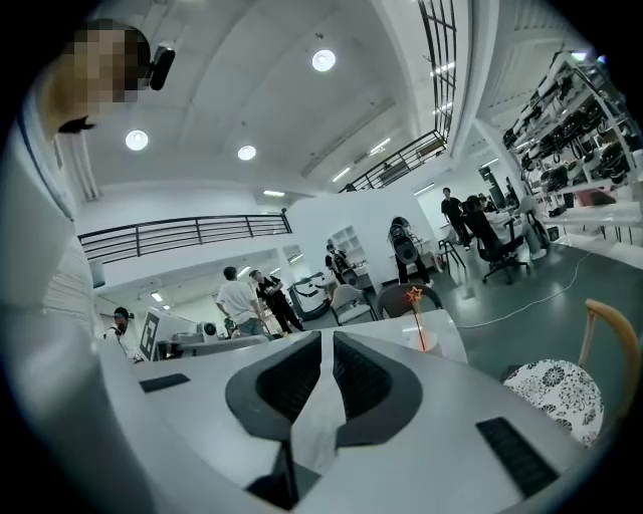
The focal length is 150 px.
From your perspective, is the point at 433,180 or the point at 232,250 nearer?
the point at 232,250

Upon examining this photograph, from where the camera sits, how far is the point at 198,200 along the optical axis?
3465mm

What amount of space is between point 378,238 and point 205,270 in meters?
4.648

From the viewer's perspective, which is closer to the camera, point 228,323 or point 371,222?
point 371,222

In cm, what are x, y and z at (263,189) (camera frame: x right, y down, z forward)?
(-226.4, -263.3, 527.5)

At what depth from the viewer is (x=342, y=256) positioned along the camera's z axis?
402.1cm

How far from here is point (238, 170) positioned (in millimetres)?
4566

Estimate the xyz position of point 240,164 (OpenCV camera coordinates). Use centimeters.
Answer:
(-303.8, -347.0, 465.9)

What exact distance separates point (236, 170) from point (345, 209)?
410.7cm

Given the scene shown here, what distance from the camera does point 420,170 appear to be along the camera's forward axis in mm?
3970

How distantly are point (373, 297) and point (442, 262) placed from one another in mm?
1773

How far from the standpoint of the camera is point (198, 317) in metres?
4.616

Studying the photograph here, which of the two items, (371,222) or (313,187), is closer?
(371,222)

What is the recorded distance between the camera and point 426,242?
2818 millimetres

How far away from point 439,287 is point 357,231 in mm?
2336

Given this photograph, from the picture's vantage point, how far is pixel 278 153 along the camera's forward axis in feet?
16.817

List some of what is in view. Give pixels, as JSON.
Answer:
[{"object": "stick", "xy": [416, 314]}]

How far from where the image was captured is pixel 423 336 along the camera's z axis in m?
0.345
